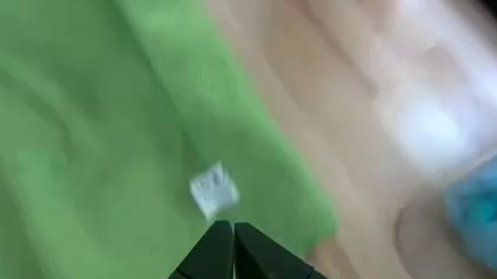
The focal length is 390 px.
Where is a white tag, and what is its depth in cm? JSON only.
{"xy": [213, 186], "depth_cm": 21.2}
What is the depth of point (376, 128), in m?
0.246
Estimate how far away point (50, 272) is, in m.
0.194
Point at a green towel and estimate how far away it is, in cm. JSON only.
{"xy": [43, 95], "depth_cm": 22.5}
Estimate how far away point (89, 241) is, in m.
0.202
